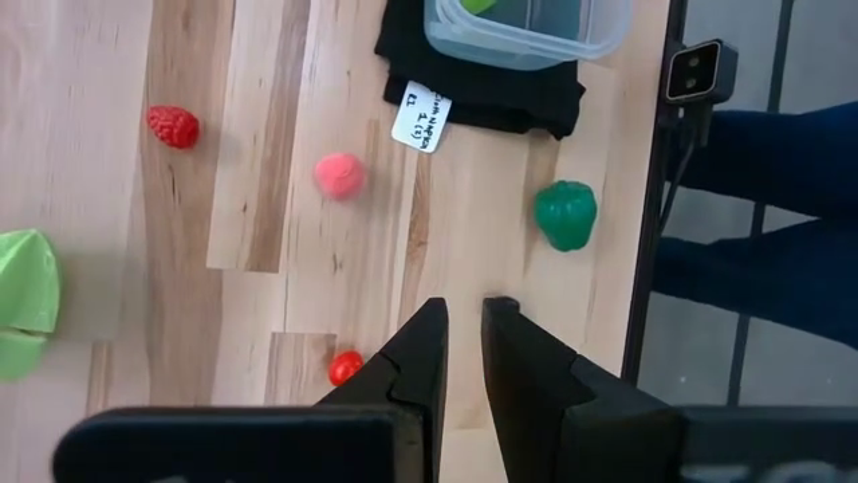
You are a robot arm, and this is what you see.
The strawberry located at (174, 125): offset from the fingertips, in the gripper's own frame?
Left: 15.7 centimetres, up: 3.6 centimetres, forward: 15.7 centimetres
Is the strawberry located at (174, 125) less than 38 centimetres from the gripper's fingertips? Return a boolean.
True
